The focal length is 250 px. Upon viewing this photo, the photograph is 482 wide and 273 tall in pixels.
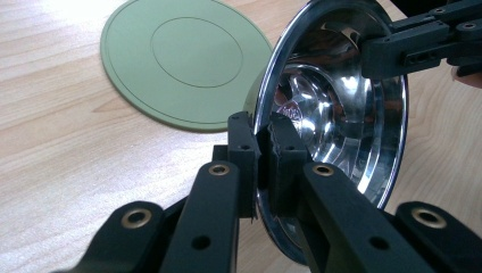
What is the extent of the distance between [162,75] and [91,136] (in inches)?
2.80

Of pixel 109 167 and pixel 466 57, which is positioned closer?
pixel 466 57

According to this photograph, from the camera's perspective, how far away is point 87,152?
6.38 inches

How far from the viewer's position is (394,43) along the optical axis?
13.3 centimetres

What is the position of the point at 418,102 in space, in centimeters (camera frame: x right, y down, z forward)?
(22.2, -4.3, 30.8)

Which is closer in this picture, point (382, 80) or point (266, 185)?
point (266, 185)

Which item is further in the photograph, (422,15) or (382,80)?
(382,80)

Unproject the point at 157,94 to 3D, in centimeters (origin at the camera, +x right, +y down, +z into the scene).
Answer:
(-6.5, -3.3, 19.2)

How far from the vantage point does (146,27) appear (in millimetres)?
217

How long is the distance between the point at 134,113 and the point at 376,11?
0.545 ft

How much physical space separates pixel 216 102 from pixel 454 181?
27.0 centimetres

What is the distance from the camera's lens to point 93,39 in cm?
20.0

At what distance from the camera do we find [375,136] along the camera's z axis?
0.17 metres

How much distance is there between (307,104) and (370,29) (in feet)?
0.18

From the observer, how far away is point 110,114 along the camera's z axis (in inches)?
7.01

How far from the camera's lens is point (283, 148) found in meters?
0.08

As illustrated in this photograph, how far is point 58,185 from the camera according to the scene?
0.15m

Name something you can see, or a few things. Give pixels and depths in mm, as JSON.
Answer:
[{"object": "mat", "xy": [182, 55], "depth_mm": 216}, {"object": "bowl", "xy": [334, 107], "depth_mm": 169}]
